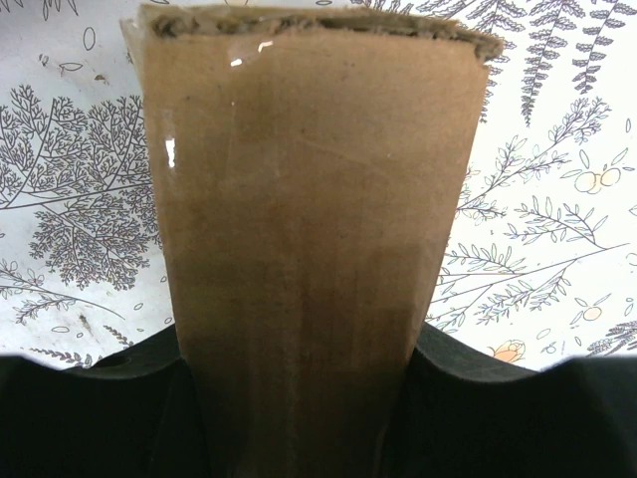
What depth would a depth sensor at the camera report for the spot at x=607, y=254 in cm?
About 18.4 cm from the camera.

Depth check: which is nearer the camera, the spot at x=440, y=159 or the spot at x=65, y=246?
Closer: the spot at x=440, y=159

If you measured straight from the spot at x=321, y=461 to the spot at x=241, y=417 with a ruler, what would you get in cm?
Just about 2.3 cm.

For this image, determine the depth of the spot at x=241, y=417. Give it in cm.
9.2 cm, roughly.

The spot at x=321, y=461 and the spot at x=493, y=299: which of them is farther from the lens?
The spot at x=493, y=299 is further.

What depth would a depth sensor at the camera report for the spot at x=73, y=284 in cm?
I'd say 18.1 cm.

